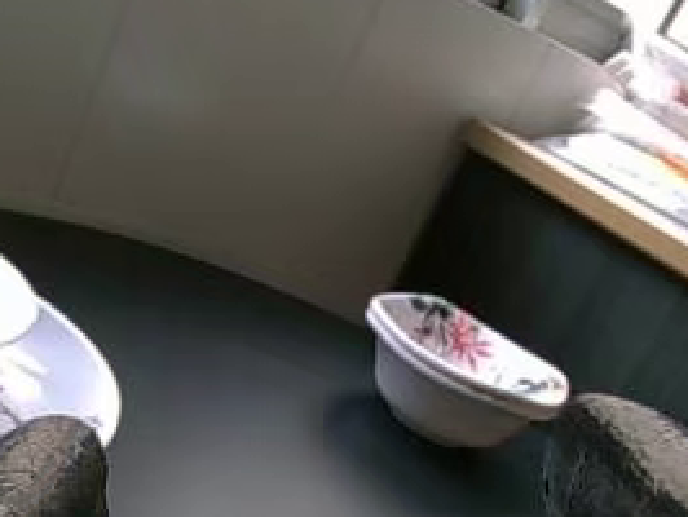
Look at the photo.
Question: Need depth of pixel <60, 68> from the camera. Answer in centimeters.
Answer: 69.2 cm

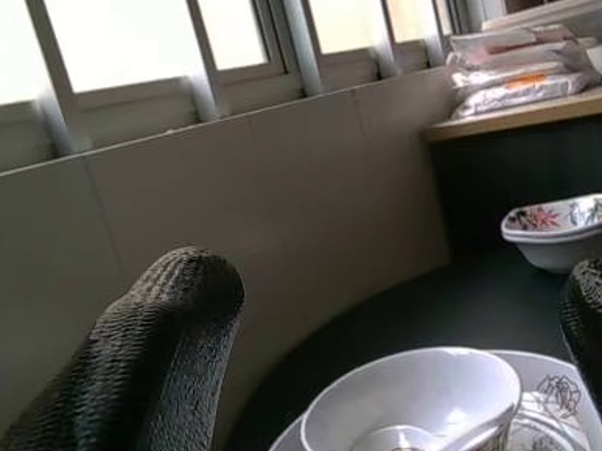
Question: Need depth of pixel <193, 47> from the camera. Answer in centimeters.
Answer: 70.8 cm

